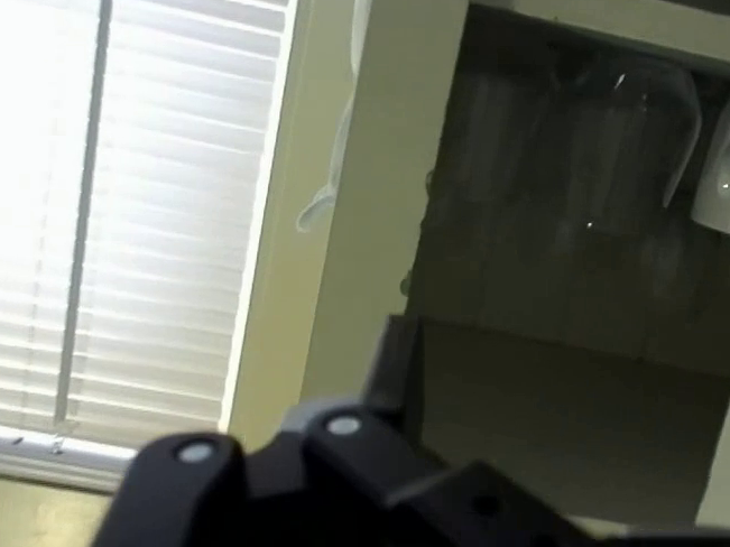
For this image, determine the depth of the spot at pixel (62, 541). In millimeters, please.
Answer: Looks like 807 mm.
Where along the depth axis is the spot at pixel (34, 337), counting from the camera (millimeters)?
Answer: 781 mm, roughly.
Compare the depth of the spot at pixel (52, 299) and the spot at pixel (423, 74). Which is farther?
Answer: The spot at pixel (52, 299) is further.
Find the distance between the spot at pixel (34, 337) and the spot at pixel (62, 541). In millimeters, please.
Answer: They're about 191 mm apart.
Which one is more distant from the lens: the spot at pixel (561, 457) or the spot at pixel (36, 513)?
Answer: The farther one is the spot at pixel (36, 513).
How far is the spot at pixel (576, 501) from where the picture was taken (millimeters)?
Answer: Somewhere near 457 mm.
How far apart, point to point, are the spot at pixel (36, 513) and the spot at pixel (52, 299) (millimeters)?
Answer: My estimate is 199 mm.
